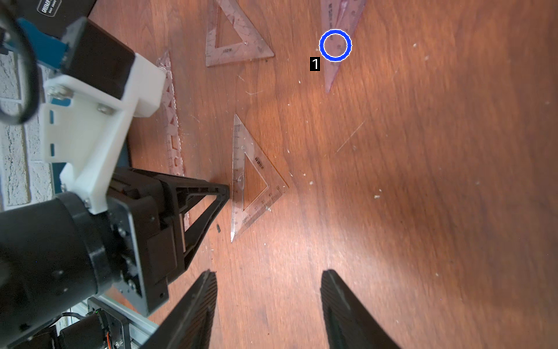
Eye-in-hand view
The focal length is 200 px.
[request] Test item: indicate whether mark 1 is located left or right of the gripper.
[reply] Right
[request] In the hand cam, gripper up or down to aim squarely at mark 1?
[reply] Up
